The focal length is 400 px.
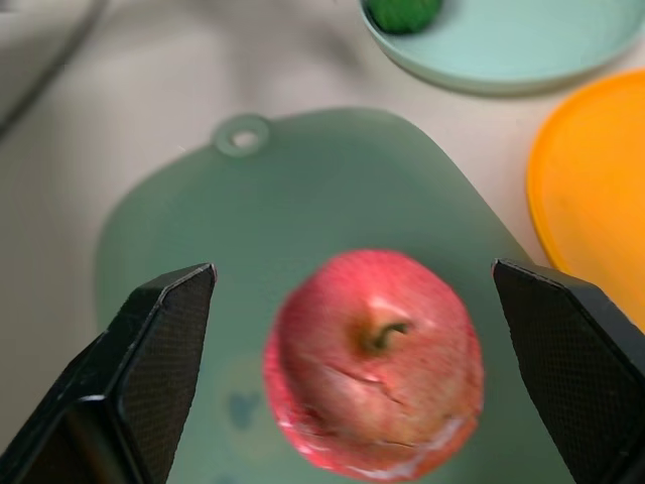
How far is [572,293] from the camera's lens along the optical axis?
71mm

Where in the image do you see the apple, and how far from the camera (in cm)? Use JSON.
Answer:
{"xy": [373, 352], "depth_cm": 12.2}

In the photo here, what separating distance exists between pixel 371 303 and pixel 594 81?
0.781 feet

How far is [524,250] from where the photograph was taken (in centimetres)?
20.3

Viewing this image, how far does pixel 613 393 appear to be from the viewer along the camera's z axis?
0.060 meters

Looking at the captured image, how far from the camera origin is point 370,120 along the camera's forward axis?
25.5 centimetres

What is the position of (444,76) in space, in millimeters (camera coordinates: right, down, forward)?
(84, -109, 262)

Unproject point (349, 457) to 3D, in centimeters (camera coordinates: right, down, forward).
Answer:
(1.0, 6.4, 11.7)

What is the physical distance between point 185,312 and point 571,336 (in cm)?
7.3

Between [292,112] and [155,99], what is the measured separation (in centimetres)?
10.1

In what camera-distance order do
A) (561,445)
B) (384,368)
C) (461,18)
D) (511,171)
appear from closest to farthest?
(561,445) → (384,368) → (511,171) → (461,18)

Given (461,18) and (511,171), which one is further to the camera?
(461,18)

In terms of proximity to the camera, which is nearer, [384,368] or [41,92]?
[384,368]

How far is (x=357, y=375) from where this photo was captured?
119mm

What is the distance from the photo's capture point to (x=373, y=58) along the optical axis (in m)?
0.285

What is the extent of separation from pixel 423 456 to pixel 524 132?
0.666 feet

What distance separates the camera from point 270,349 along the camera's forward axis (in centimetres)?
13.6

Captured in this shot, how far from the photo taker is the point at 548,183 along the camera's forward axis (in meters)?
0.218
